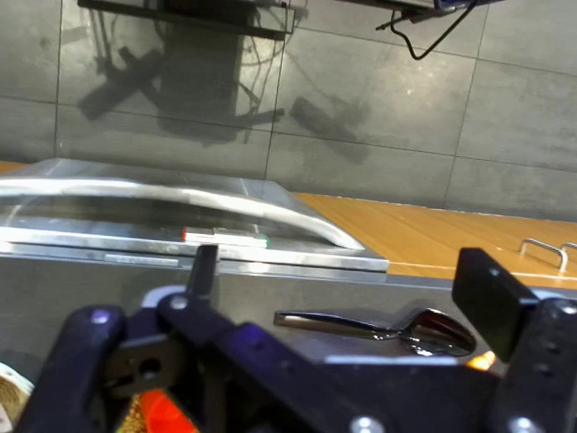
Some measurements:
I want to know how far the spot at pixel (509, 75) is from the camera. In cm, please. 147.3 cm
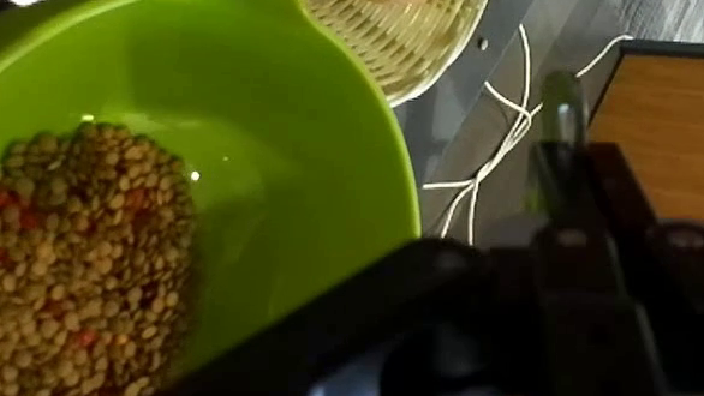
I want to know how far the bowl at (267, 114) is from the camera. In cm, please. 29.3 cm
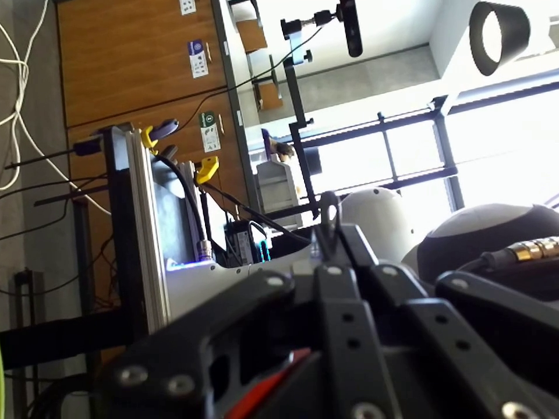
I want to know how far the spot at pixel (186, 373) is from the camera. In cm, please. 8.6 cm
